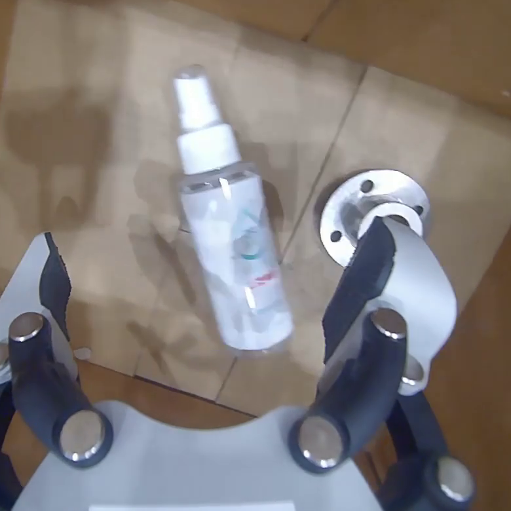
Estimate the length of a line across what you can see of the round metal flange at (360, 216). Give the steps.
True span ≈ 5.8 cm
Edges: (319, 233), (424, 191)
Span in the image = √((424 - 319)² + (233 - 191)²) = 113 px
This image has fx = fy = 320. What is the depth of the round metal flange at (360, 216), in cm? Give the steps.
Depth = focal length · true span / span in the image = 320 · 5.8 / 113 = 16.4 cm
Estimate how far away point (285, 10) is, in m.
0.122
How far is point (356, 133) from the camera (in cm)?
15.9
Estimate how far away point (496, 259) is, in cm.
16.7
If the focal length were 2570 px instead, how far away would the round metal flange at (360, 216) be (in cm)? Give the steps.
Depth = focal length · true span / span in the image = 2570 · 5.8 / 113 = 131.9 cm
